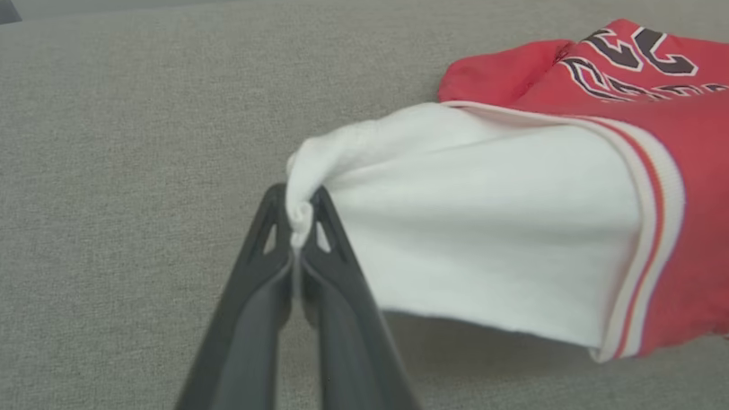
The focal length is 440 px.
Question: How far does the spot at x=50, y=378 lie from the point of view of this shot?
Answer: Around 21 centimetres

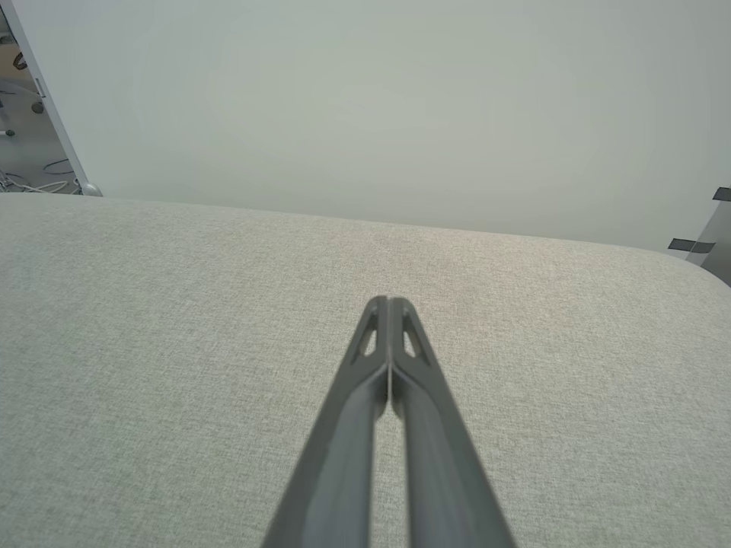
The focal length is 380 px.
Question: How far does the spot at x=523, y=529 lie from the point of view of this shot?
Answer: Around 19 centimetres

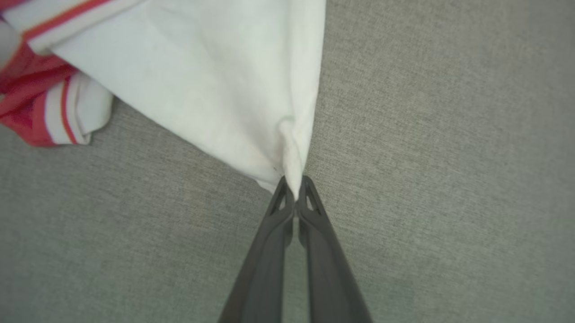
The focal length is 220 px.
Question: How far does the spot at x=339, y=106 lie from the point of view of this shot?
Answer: Around 12 centimetres

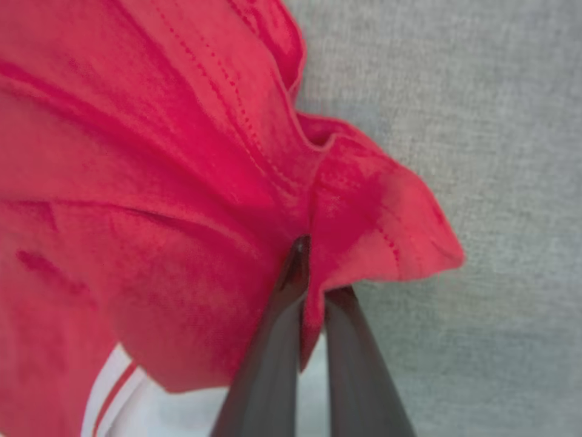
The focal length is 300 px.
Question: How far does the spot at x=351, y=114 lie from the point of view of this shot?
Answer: Around 8 centimetres

